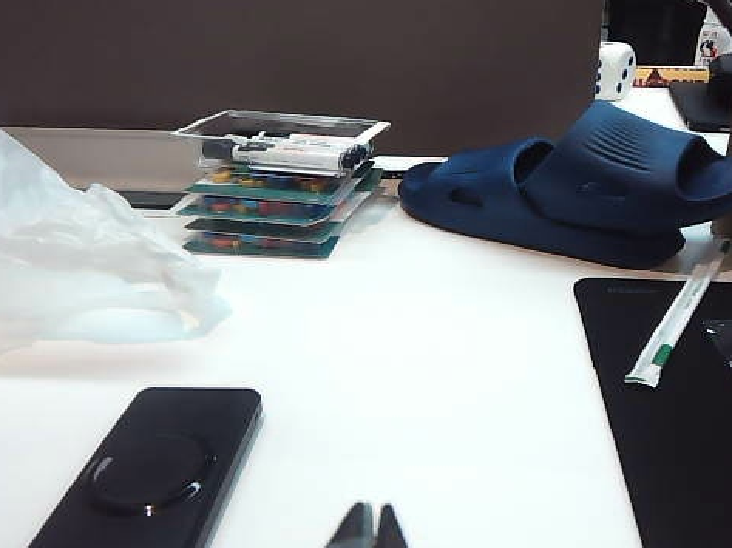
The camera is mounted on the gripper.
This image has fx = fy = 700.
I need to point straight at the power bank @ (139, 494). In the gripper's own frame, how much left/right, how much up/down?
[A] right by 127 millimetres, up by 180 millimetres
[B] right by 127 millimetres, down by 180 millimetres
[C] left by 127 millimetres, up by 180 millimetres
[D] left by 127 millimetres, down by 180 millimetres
[D]
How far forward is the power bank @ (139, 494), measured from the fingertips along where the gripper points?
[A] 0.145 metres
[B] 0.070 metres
[A]
